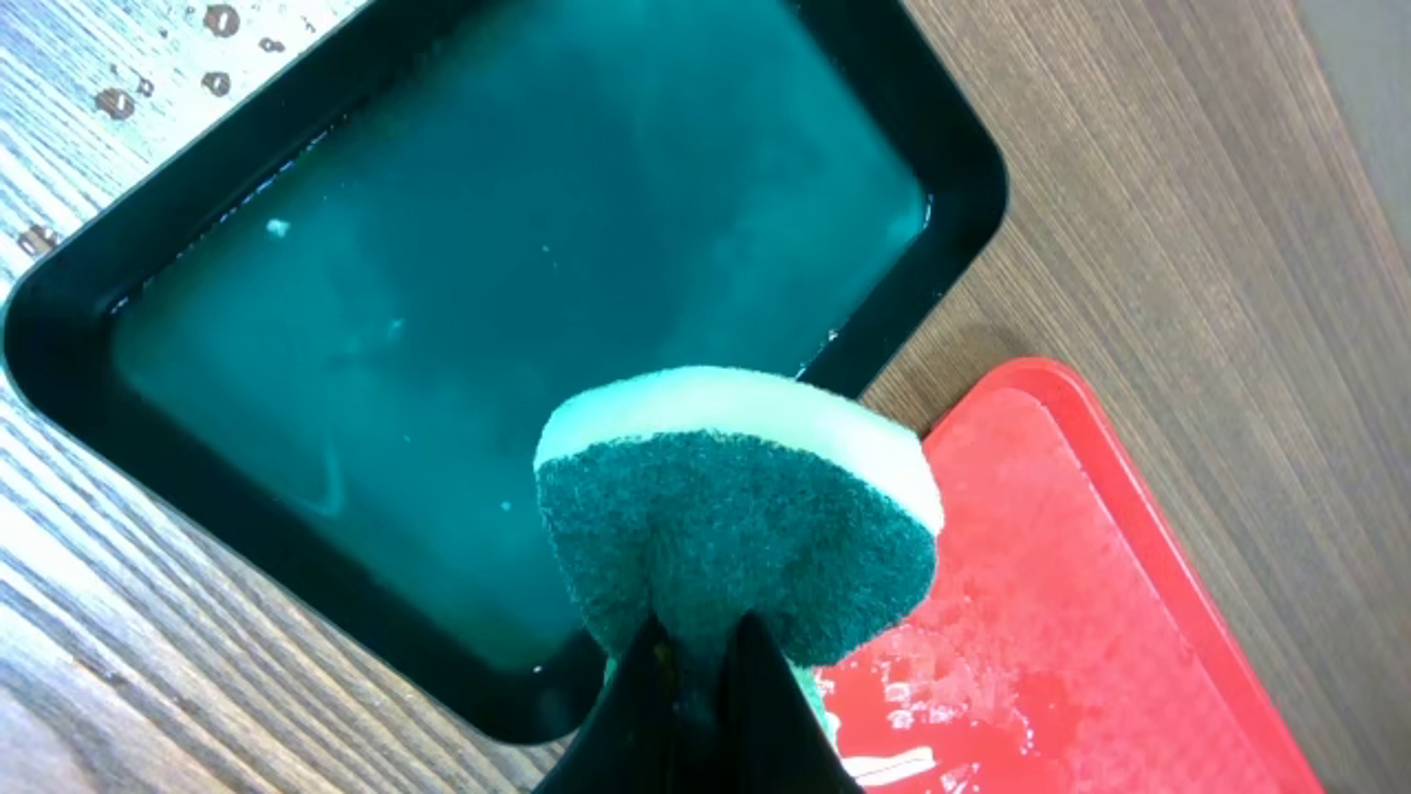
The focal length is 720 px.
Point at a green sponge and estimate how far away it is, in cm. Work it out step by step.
Position in the image: (741, 497)
Edges: (562, 569), (925, 465)
Apparent span = sqrt((925 - 562)^2 + (569 - 465)^2) = 378 px
Actual span: about 4.4 cm
Depth = focal length * actual span / apparent span = 720 * 4.4 / 378 = 8.4 cm
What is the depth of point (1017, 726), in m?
0.342
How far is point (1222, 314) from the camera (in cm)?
38.5
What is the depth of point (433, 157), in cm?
23.0
